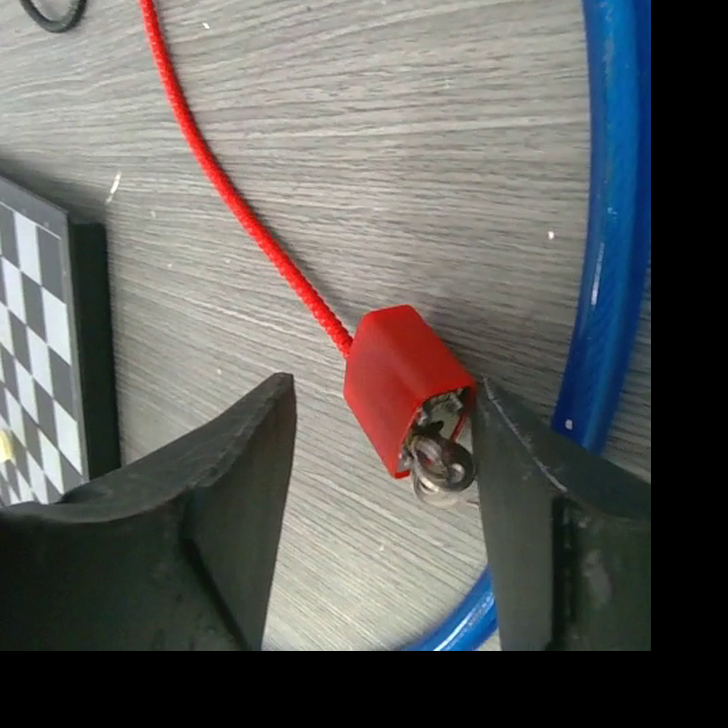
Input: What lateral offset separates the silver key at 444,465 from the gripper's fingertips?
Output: 1.5 centimetres right
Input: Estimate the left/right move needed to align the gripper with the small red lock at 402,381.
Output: 0.5 centimetres right
